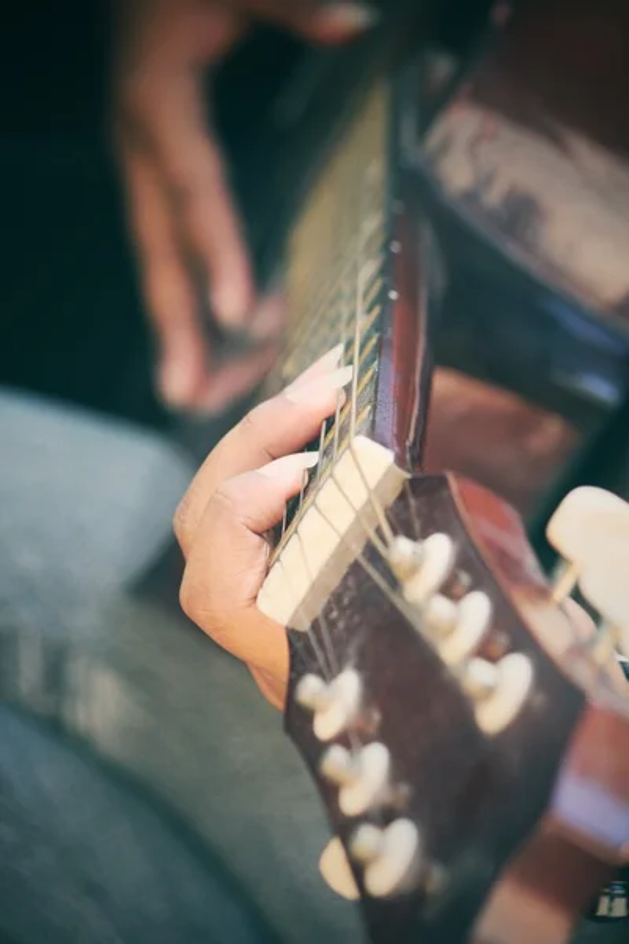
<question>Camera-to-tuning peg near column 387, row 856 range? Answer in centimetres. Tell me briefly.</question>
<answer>The depth is 27.7 cm.</answer>
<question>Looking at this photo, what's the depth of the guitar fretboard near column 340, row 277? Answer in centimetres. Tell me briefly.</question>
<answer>43.2 cm, roughly.</answer>
